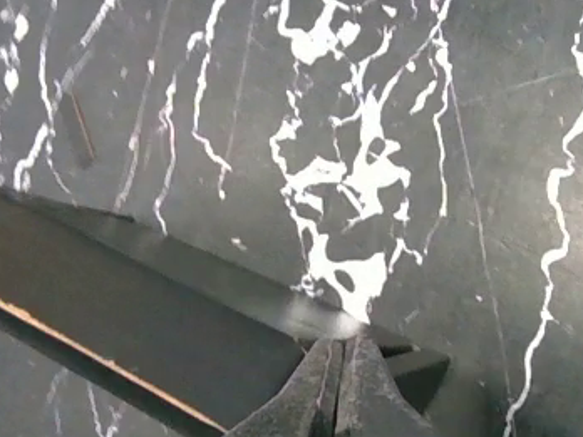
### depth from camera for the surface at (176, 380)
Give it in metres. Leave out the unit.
0.149

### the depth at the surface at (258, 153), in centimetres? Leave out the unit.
25.5

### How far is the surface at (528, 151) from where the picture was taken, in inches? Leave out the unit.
8.4

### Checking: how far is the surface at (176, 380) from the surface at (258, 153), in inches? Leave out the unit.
4.7

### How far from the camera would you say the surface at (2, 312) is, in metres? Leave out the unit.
0.170

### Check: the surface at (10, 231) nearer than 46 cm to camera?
Yes

